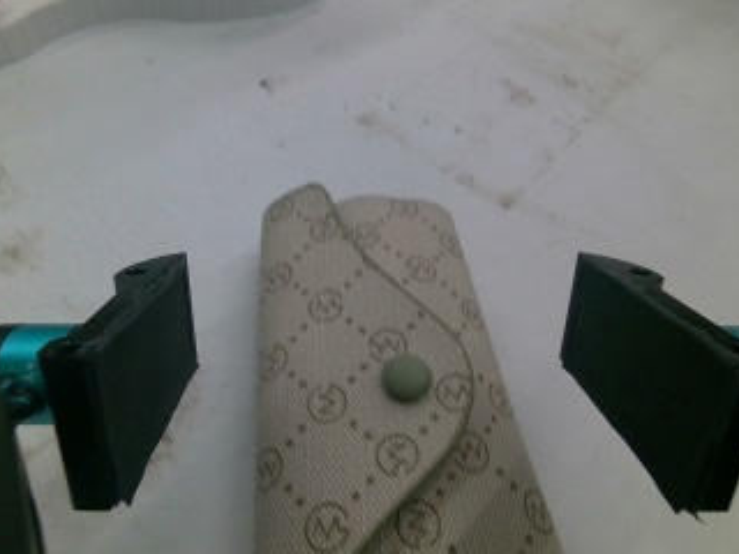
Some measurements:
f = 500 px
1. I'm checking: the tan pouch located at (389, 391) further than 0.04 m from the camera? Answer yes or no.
yes
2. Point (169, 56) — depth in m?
0.234 m
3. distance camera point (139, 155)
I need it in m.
0.189 m
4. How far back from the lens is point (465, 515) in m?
0.098 m
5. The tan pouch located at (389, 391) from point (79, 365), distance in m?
0.062 m
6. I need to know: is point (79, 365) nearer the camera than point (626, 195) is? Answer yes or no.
yes
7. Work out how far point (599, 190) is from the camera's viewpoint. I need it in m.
0.203 m
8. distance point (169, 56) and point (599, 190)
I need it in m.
0.202 m
